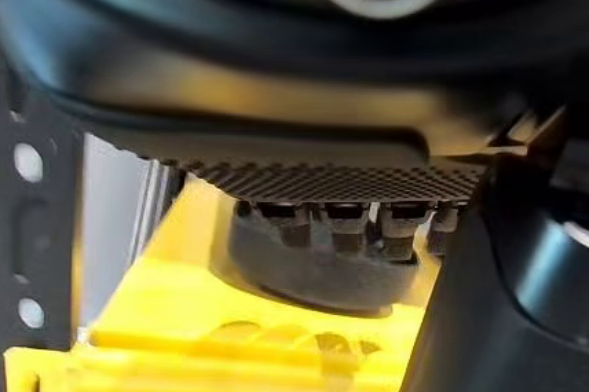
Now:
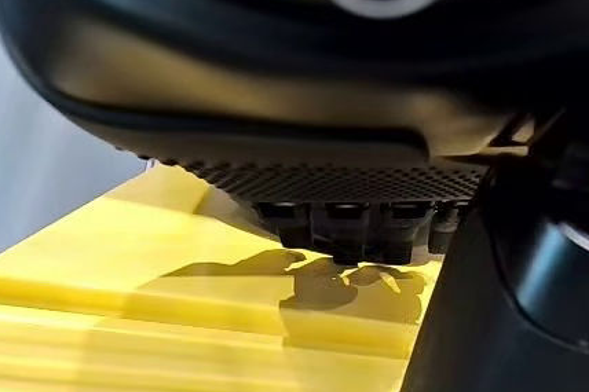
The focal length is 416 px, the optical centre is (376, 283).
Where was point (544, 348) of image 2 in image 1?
on the gripper
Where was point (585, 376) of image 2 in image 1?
on the gripper
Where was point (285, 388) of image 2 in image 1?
[302, 382]
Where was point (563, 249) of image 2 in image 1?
on the gripper
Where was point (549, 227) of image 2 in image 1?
on the gripper
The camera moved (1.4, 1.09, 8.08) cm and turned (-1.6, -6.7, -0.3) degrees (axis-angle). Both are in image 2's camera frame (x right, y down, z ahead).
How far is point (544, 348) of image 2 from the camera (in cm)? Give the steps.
Same point in image 1: it moves with the camera, so can't triangulate
Depth by eye ≈ 5.0 cm
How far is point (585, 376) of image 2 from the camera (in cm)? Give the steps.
Same point in image 1: it moves with the camera, so can't triangulate
Depth by eye ≈ 5.1 cm
